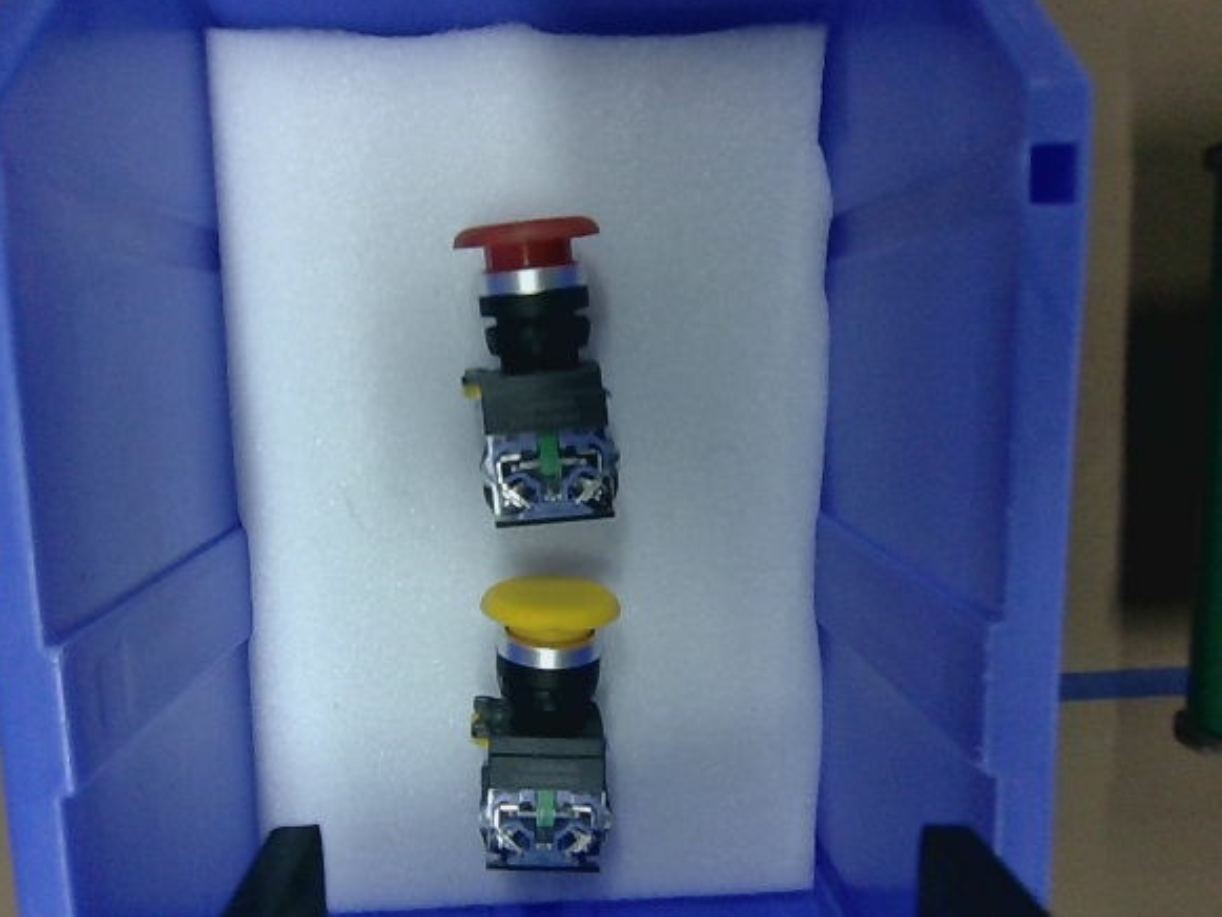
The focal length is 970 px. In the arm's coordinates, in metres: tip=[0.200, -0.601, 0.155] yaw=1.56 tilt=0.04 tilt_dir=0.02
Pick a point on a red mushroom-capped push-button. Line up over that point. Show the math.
Red mushroom-capped push-button: at (537, 240)
Where the gripper would land: (598, 639)
Gap right in the image ≈ -0.015 m
Gap up in the image ≈ 0.109 m
Image right, in the arm's axes = (cos(yaw), sin(yaw)) = (cos(1.56), sin(1.56)) = (0.011, 1.000)
Image up, in the arm's axes = (-sin(yaw), cos(yaw)) = (-1.000, 0.011)
Move = gap right × image right + gap up × image up = -0.015 × (0.011, 1.000) + 0.109 × (-1.000, 0.011) = (-0.109, -0.014) m
Target = tip + move = (0.200, -0.601) + (-0.109, -0.014) = (0.091, -0.615) m
Length of the move = √((-0.109)² + (-0.014)²) = 0.110 m
Already lined up (within 0.02 m)? 0.110 ≥ 0.02, so no
